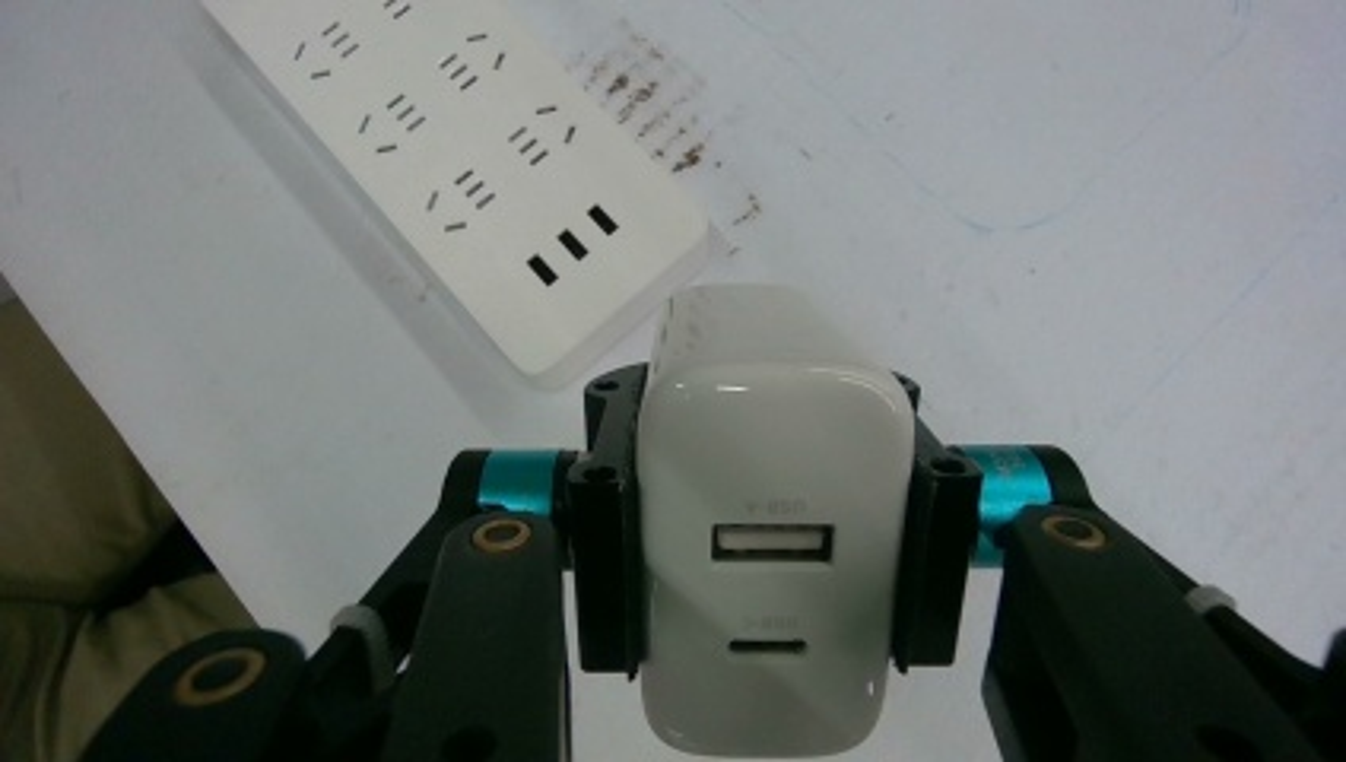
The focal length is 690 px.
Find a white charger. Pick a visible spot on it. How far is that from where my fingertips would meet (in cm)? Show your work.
Where the fingertips would meet: pixel (726, 420), depth ≈ 11.2 cm
White charger: pixel (779, 420), depth ≈ 7.4 cm
Ahead = object depth - fingertip depth = 7.4 - 11.2 = -3.8 cm
Right of the fingertips ≈ 0.3 cm
Down from the fingertips ≈ -0.2 cm
Total distance = √(ahead² + right² + down²) = √((-3.8)² + 0.3² + (-0.2)²) = 3.8 cm
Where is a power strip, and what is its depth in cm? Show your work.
Position in the image: (547, 223)
Opposite edges: (377, 205), (540, 48)
Size in the image = √((540 - 377)² + (205 - 48)²) = 226 px
Physical size ≈ 8.4 cm
Distance from the camera = focal length × physical size / size in the image = 690 × 8.4 / 226 = 25.6 cm
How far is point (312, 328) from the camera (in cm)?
26.9
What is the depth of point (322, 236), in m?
0.276
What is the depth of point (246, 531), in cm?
25.4
